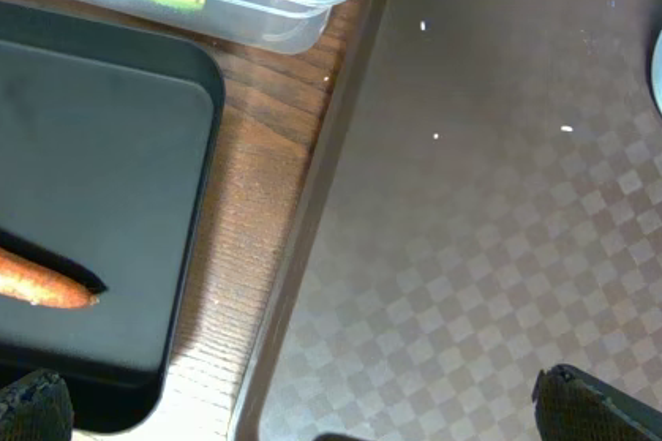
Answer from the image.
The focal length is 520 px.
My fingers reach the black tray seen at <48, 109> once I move one hundred thirty-five millimetres left, two millimetres up and two hundred one millimetres forward.
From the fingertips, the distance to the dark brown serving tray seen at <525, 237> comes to two hundred thirty-one millimetres.
